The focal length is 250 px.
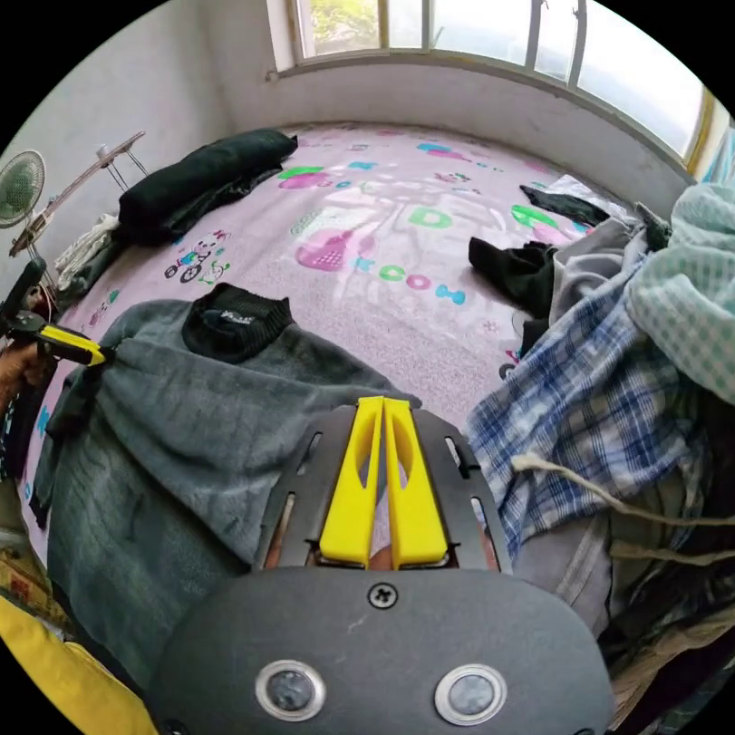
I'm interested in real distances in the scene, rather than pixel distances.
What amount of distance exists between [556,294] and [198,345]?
52.2 centimetres

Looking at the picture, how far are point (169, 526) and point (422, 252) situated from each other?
1.970 feet

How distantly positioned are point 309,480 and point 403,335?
12.16 inches

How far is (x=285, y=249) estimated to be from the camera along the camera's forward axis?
0.48 metres

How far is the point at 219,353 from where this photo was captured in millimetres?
344

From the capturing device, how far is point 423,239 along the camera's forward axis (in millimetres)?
481

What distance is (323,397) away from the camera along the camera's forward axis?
292 mm

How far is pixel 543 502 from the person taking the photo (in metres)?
0.20

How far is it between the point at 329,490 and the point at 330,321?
0.33 meters

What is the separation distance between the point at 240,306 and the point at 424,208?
47.4cm

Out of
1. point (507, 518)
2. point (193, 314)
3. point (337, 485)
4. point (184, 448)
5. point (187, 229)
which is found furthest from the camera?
point (187, 229)

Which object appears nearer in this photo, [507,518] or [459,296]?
[507,518]

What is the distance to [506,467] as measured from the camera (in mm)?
208

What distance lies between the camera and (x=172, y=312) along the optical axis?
406 mm

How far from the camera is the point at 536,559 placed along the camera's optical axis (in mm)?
173

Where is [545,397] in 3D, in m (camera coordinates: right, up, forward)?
(0.190, -0.028, 0.231)

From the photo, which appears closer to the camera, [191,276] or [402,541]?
[402,541]

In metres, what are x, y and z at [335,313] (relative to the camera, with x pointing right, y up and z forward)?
(-0.049, 0.084, 0.387)

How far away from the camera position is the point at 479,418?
0.25m

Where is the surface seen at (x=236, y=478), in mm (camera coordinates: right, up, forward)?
(-153, -122, 251)

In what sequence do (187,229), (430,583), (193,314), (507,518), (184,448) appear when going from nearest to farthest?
(430,583), (507,518), (184,448), (193,314), (187,229)

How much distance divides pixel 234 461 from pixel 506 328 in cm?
42.6

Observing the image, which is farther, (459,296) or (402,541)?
(459,296)
